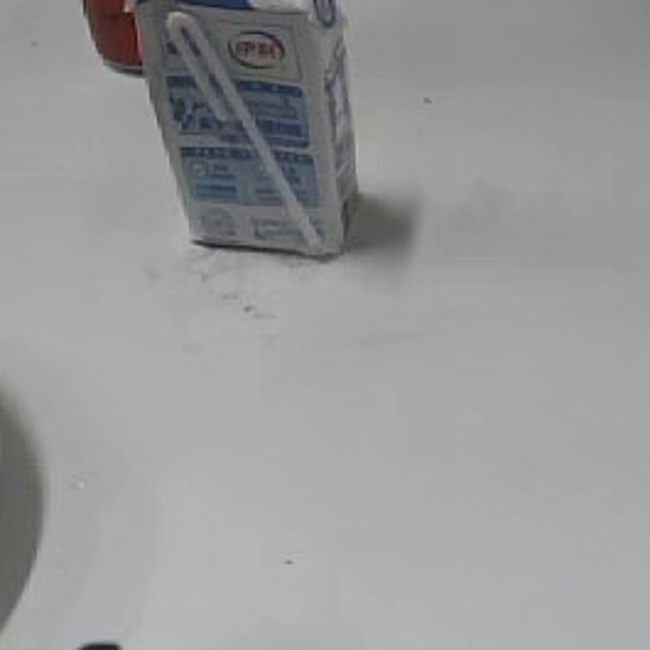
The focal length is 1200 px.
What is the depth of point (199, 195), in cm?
45.8
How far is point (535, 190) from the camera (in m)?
0.510
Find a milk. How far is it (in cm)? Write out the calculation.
Position in the image: (248, 106)
Edges: (153, 110), (349, 94)
Apparent span = √((349 - 153)² + (110 - 94)²) = 197 px
True span ≈ 6.9 cm
Depth = focal length × true span / apparent span = 1200 × 6.9 / 197 = 42.0 cm
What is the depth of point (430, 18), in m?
0.600
